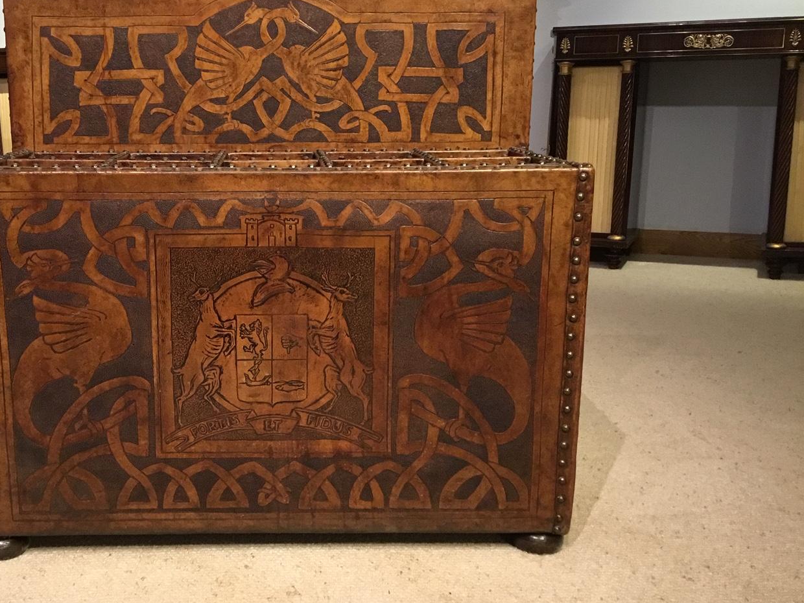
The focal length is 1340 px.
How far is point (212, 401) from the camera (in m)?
2.07
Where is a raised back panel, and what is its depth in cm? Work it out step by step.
Position in the image: (270, 62)
Endpoints: (11, 62), (528, 62)
Apparent span = 528 - 11 = 517 px
Physical span ≈ 87.0 cm
Depth = focal length * physical span / apparent span = 1340 * 87.0 / 517 = 225.5 cm
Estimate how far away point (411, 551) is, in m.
2.12
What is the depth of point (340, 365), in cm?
206.1
